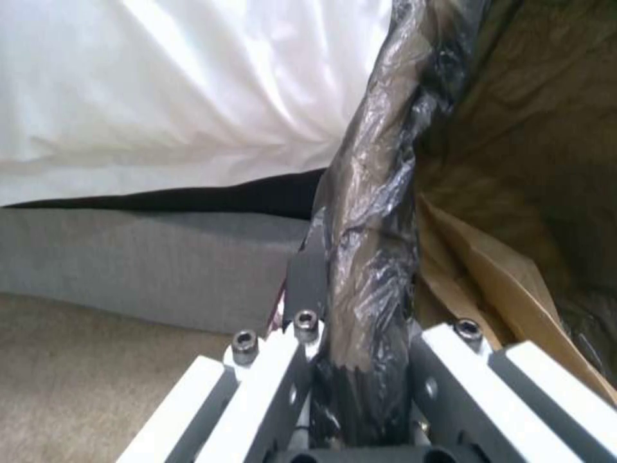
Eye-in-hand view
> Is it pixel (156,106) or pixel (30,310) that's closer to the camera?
pixel (156,106)
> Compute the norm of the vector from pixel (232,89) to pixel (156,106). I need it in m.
0.059
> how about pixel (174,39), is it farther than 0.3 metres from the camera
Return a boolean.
False
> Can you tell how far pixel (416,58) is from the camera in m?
0.118
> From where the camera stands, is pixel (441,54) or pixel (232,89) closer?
pixel (441,54)
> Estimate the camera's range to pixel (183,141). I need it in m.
0.266
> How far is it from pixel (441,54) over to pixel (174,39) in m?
0.189
